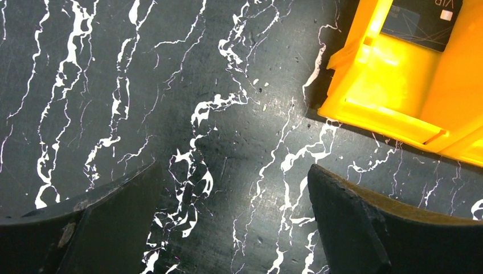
### Does reaching the black plastic card located at [418, 23] mean moving the hand left or right?
right

### The orange plastic bin located at [398, 85] closer than 10 cm to the fingertips? Answer yes or no.
no

### How much approach distance remains between the fingertips and the black plastic card located at [418, 23]? In centimetres, please. Just the number.
17

